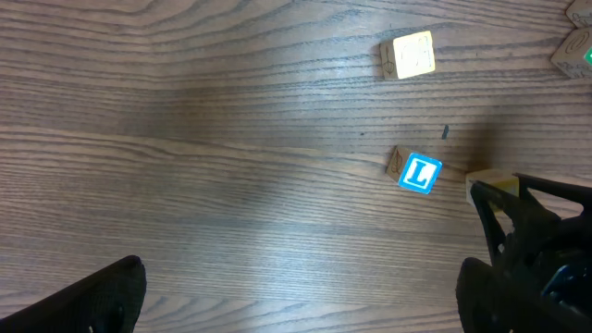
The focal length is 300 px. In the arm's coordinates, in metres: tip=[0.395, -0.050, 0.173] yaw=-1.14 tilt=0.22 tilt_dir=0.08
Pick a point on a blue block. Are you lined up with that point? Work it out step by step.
Blue block: at (422, 167)
Spot straight below the gripper: (280, 154)
Offset right in the image ≈ 0.117 m
Offset up in the image ≈ -0.006 m
Image right, in the arm's axes = (cos(yaw), sin(yaw)) = (cos(-1.14), sin(-1.14)) = (0.418, -0.909)
Image up, in the arm's axes = (-sin(yaw), cos(yaw)) = (0.909, 0.418)
Move = offset right × image right + offset up × image up = 0.117 × (0.418, -0.909) + (-0.006) × (0.909, 0.418) = (0.043, -0.109) m
Goal = tip + move = (0.395, -0.050) + (0.043, -0.109) = (0.438, -0.159) m
Length of the move = √(0.043² + (-0.109)²) = 0.117 m
Lined up (within 0.02 m)? 0.117 ≥ 0.02, so no
